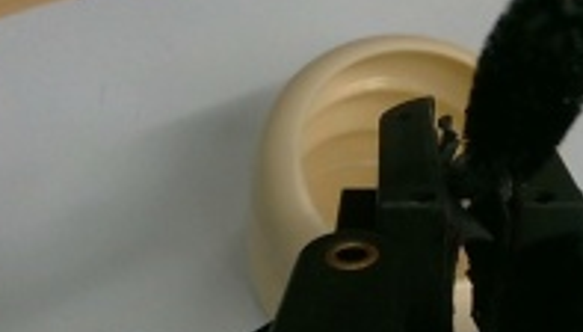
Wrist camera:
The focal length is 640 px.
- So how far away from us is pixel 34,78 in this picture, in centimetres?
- Close to 30.3 cm.
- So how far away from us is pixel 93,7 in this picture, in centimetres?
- Close to 32.0 cm.
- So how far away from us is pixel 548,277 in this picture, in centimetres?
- Close to 7.7 cm.
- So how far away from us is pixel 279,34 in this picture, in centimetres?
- Close to 32.2 cm.
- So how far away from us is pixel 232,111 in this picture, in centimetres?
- Close to 30.4 cm.
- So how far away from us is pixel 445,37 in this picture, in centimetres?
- Close to 32.9 cm.
